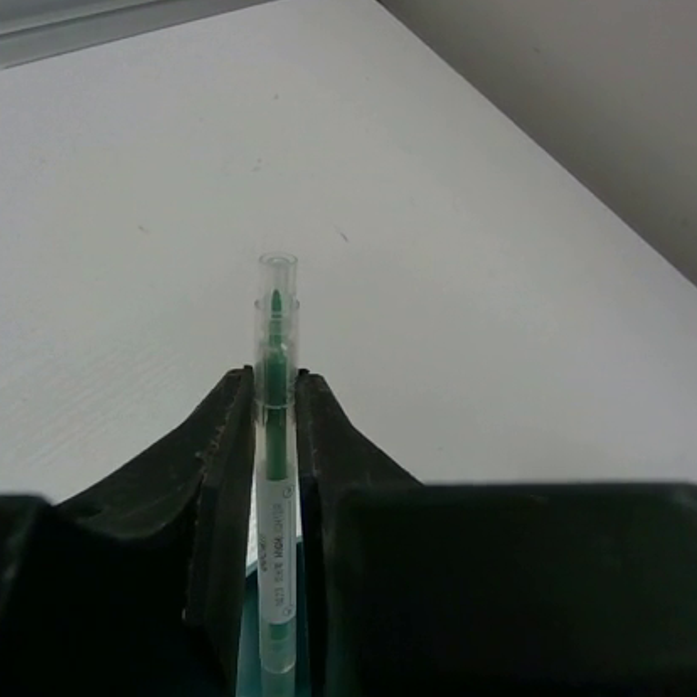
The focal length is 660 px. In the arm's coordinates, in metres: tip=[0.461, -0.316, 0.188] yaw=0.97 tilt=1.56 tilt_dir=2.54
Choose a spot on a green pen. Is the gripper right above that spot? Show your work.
Green pen: at (270, 450)
Where the gripper would land: (274, 390)
Gap right in the picture ≈ 0.002 m
Gap up in the picture ≈ -0.010 m
Picture right, in the arm's axes = (cos(yaw), sin(yaw)) = (cos(0.97), sin(0.97)) = (0.565, 0.825)
Picture up, in the arm's axes = (-sin(yaw), cos(yaw)) = (-0.825, 0.565)
Move = gap right × picture right + gap up × picture up = 0.002 × (0.565, 0.825) + (-0.010) × (-0.825, 0.565) = (0.009, -0.004) m
Target = tip + move = (0.461, -0.316) + (0.009, -0.004) = (0.470, -0.320) m
Length of the move = √(0.009² + (-0.004)²) = 0.010 m
Lined up (within 0.02 m)? 0.010 < 0.02, so yes
